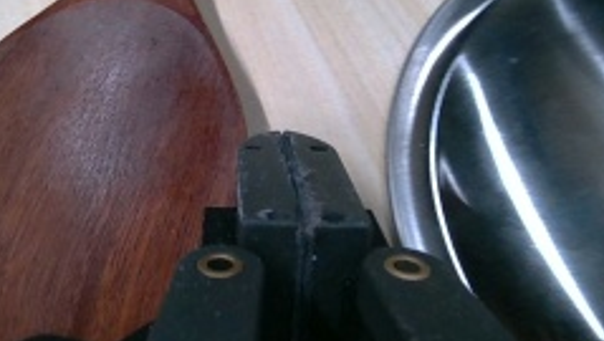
In this image, the depth of the surface at <198, 188> is roughly 106 millimeters.
In this image, the depth of the surface at <339, 112> is roughly 129 millimeters.
In this image, the depth of the surface at <87, 140> is roughly 110 millimeters.
In this image, the depth of the surface at <92, 289> is roughly 98 millimeters.
In this image, the depth of the surface at <446, 233> is roughly 116 millimeters.
In this image, the depth of the surface at <291, 205> is roughly 74 millimeters.
